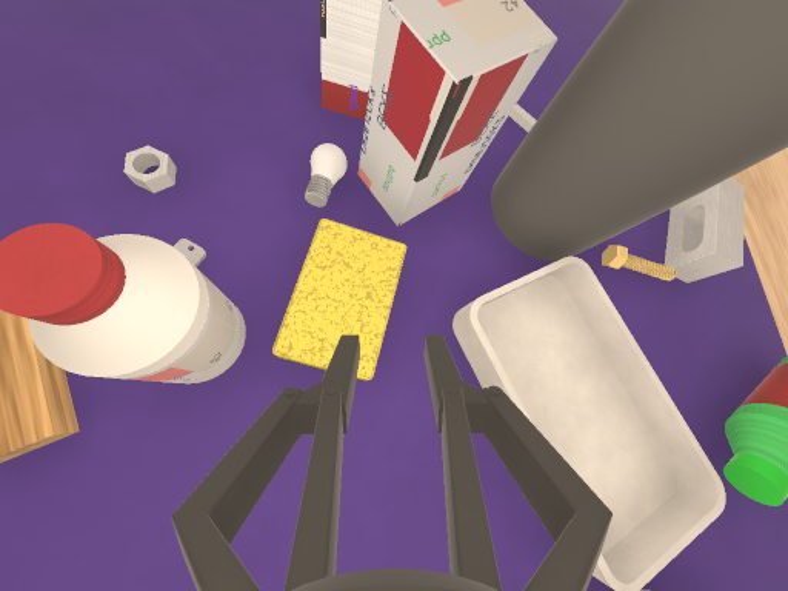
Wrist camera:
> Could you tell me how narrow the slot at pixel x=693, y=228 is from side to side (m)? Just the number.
0.018
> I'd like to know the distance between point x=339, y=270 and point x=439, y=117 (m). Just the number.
0.109
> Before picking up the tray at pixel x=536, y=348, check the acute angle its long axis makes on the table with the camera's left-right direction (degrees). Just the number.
64
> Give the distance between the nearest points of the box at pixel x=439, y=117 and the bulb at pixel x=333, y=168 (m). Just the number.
0.010
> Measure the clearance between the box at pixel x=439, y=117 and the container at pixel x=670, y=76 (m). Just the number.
0.024
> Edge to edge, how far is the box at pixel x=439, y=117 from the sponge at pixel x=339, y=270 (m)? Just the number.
0.024
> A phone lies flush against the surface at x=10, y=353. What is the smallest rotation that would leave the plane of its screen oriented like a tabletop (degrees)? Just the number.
0
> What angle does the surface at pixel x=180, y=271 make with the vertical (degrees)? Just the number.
34
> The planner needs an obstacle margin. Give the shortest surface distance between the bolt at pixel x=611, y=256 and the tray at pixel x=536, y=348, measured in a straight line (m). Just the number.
0.043
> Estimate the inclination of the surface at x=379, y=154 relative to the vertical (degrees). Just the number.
0
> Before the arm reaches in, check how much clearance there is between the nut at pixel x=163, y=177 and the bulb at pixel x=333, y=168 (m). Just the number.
0.093
